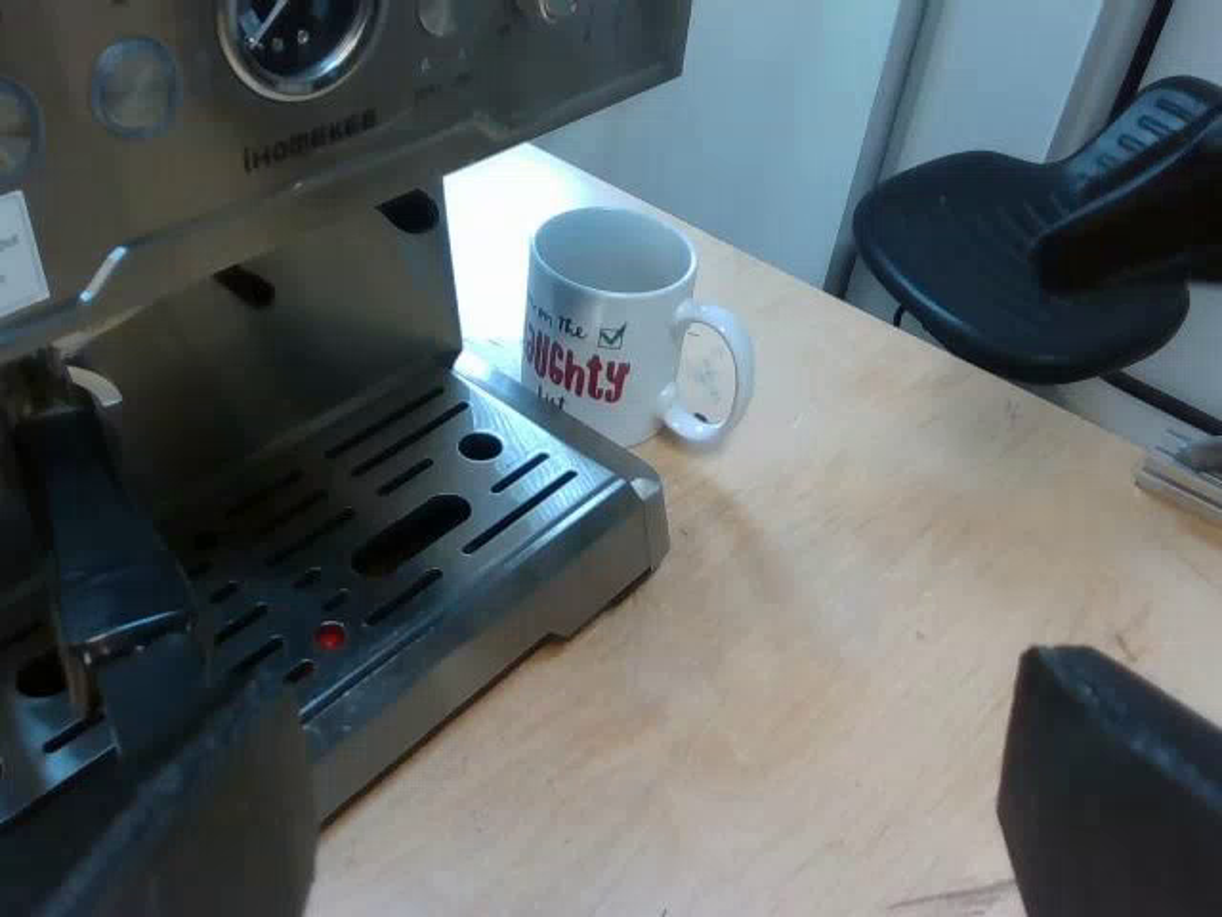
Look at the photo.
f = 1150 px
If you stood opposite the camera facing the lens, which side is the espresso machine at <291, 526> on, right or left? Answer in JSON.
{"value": "right"}

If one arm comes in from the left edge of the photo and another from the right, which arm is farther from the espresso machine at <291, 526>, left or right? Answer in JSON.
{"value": "right"}

